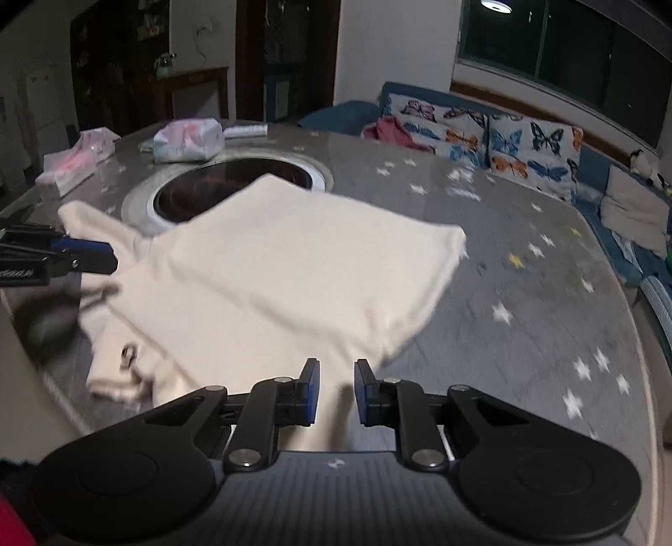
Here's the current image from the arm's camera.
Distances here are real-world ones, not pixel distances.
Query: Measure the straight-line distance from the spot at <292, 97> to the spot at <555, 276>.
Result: 376 centimeters
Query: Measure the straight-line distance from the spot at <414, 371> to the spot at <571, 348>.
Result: 17 centimeters
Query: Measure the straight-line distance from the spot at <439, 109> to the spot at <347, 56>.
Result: 76 centimeters
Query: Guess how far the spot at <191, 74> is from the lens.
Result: 172 centimeters
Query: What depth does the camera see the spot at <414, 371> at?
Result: 21 centimeters
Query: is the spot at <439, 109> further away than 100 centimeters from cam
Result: yes
